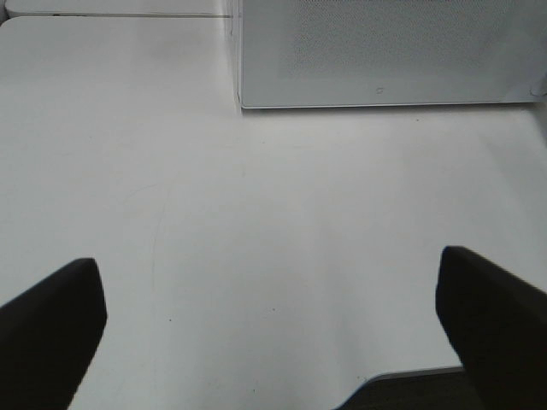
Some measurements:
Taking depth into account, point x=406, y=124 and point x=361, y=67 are 10.4 cm apart.
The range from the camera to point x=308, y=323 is 37.1 cm.
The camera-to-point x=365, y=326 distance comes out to 37.2 cm.
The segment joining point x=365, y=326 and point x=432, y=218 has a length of 14.9 cm.
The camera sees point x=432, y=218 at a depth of 45.3 cm.
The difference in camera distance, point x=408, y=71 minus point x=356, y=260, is 9.5 cm.
